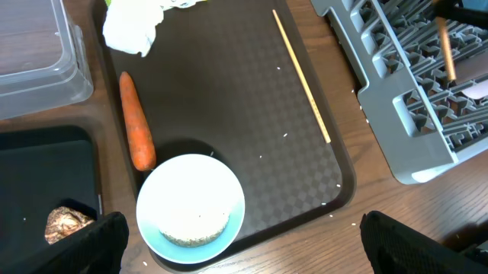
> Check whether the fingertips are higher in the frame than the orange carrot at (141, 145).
No
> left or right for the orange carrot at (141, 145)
Left
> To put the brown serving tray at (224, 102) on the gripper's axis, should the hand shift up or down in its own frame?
Down
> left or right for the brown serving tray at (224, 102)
Left
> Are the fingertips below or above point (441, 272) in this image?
Above
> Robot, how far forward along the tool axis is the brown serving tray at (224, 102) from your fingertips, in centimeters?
27.9 cm
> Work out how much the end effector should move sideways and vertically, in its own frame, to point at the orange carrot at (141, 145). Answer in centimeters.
Left by 12.7 cm, then down by 7.0 cm
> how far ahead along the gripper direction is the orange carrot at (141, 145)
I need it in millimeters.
195 mm
